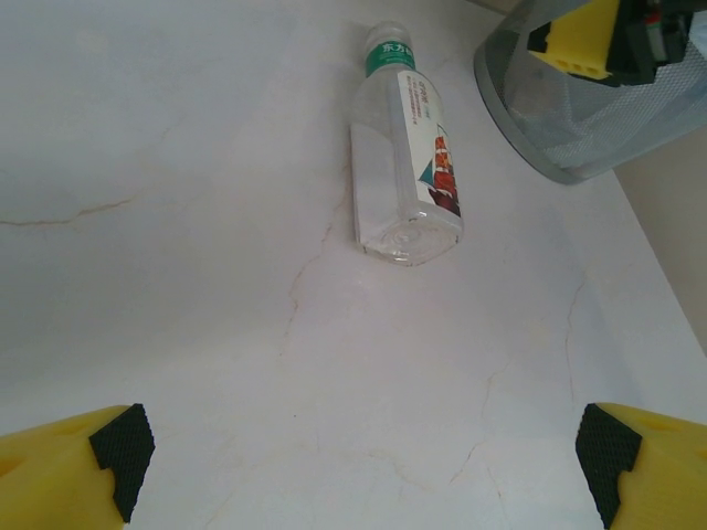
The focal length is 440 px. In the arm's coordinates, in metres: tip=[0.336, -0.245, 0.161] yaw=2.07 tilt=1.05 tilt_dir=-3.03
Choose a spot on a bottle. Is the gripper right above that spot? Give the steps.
Bottle: pixel (405, 199)
Where the gripper would land: (192, 461)
Offset right in the image ≈ 0.085 m
Offset up in the image ≈ 0.141 m
Image right, in the arm's axes = (cos(yaw), sin(yaw)) = (cos(2.07), sin(2.07)) = (-0.479, 0.878)
Image up, in the arm's axes = (-sin(yaw), cos(yaw)) = (-0.878, -0.479)
Move = offset right * image right + offset up * image up = 0.085 * (-0.479, 0.878) + 0.141 * (-0.878, -0.479) = (-0.165, 0.007) m
Goal = tip + move = (0.336, -0.245) + (-0.165, 0.007) = (0.171, -0.238) m
Distance to move = sqrt((-0.165)^2 + 0.007^2) = 0.165 m
Lined up (within 0.02 m)? 0.165 >= 0.02, so no
